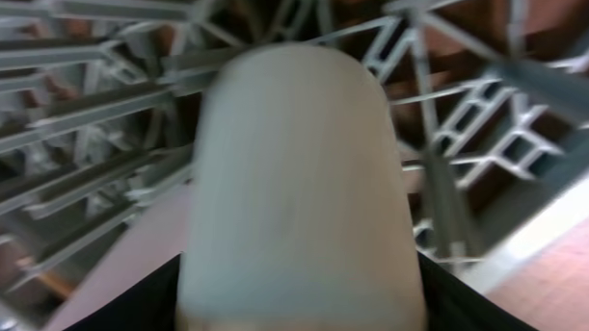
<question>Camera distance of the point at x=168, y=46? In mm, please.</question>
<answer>Estimated at 190 millimeters.</answer>
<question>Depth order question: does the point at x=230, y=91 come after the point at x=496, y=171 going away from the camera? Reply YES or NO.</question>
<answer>NO</answer>
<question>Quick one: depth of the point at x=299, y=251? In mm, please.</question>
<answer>69 millimeters from the camera.</answer>
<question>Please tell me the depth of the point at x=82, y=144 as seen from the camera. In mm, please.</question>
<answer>237 millimeters, roughly.</answer>
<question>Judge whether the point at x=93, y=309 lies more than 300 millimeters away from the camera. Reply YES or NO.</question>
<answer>NO</answer>
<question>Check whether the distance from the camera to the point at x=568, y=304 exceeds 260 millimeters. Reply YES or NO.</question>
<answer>NO</answer>
